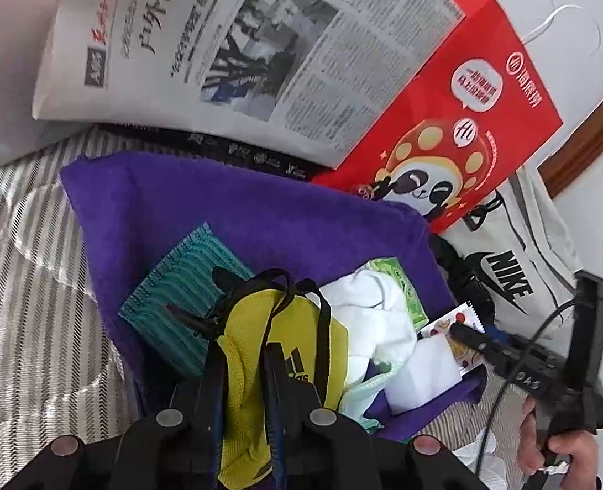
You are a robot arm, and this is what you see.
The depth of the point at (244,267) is 201 mm.
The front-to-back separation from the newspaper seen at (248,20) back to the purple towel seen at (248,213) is 72 mm.
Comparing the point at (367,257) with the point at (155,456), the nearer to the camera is the point at (155,456).
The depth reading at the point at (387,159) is 327 mm.
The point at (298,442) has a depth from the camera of 68 mm.
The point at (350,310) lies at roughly 202 mm from the camera.
